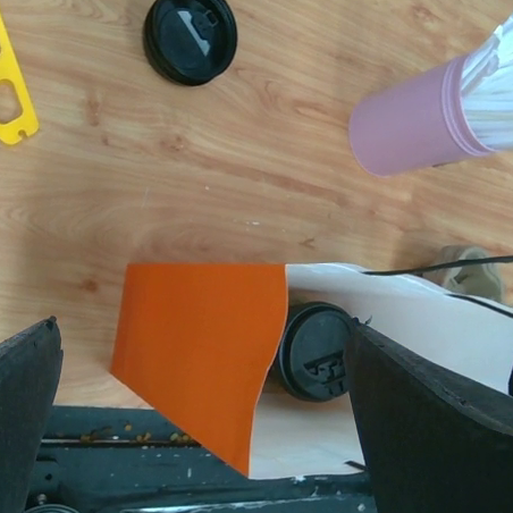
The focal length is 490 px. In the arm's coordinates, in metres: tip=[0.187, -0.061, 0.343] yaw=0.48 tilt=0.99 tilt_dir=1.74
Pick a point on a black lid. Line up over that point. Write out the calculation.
Black lid: at (190, 33)
Where the gripper would land: (49, 296)
Error right in the image ≈ 0.123 m
Error up in the image ≈ 0.263 m
Image right, in the arm's axes = (cos(yaw), sin(yaw)) = (cos(0.48), sin(0.48)) = (0.887, 0.462)
Image up, in the arm's axes = (-sin(yaw), cos(yaw)) = (-0.462, 0.887)
Move = error right * image right + error up * image up = 0.123 * (0.887, 0.462) + 0.263 * (-0.462, 0.887) = (-0.012, 0.290) m
Target = tip + move = (0.187, -0.061) + (-0.012, 0.290) = (0.175, 0.229) m
Distance to move = sqrt((-0.012)^2 + 0.290^2) = 0.290 m
Lined up to begin with (within 0.02 m)? 0.290 >= 0.02, so no
